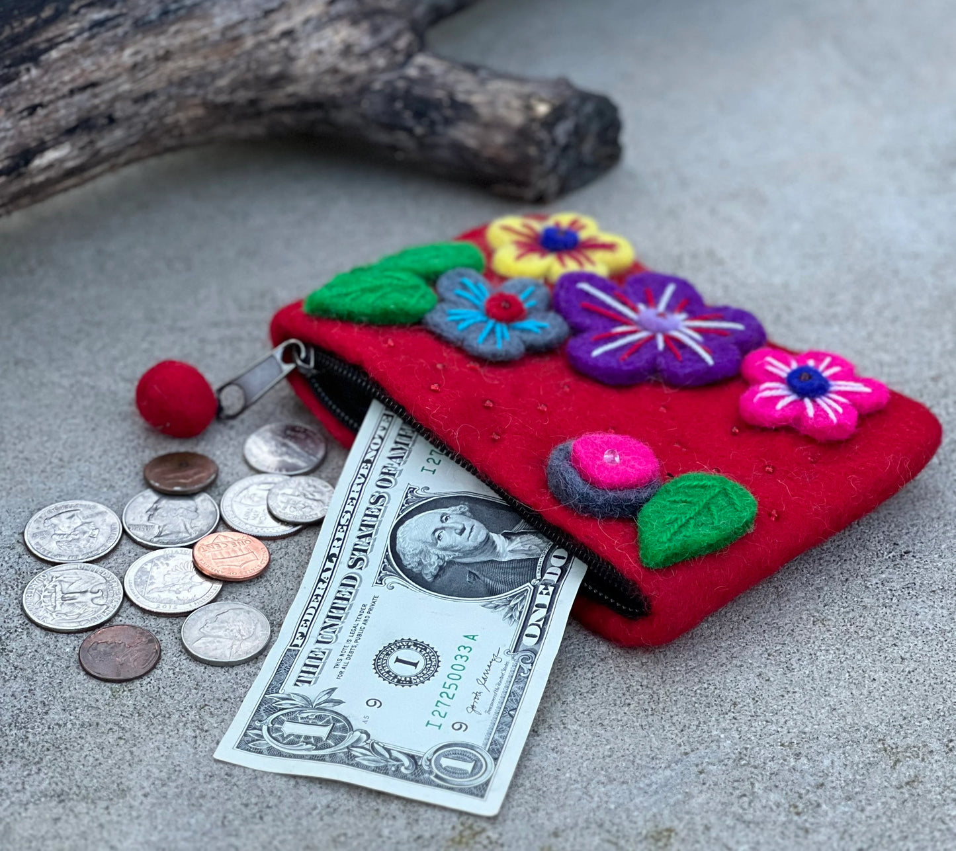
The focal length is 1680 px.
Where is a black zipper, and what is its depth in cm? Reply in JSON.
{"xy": [352, 408], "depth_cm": 44.7}
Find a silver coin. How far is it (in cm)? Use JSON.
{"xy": [72, 597], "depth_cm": 39.5}
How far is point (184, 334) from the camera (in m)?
0.49
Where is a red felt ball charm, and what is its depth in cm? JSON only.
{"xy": [176, 399], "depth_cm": 43.6}
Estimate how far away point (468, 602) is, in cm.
39.4
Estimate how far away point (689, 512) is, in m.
0.39
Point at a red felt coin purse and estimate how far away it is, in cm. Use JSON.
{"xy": [644, 412], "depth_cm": 42.6}
